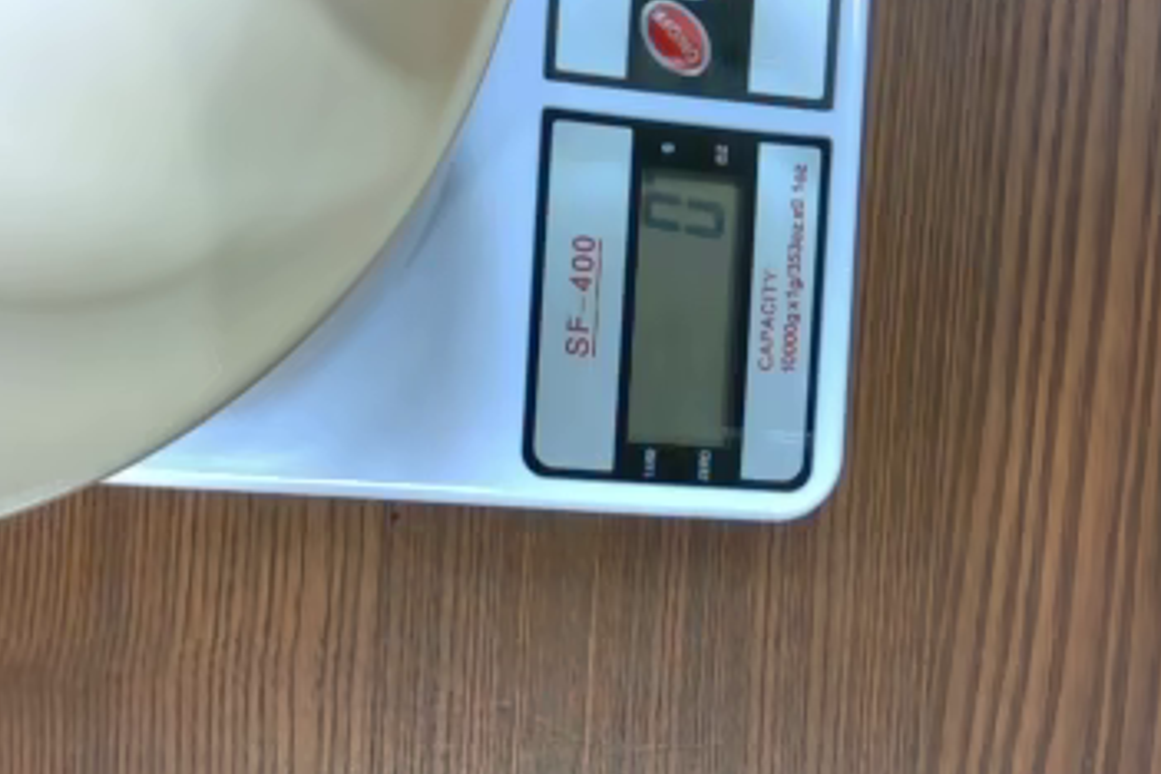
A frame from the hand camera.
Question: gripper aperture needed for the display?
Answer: 2.0 cm

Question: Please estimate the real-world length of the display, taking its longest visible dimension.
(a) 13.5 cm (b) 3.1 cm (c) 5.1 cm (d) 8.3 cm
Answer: (c) 5.1 cm

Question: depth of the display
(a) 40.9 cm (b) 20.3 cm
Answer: (b) 20.3 cm

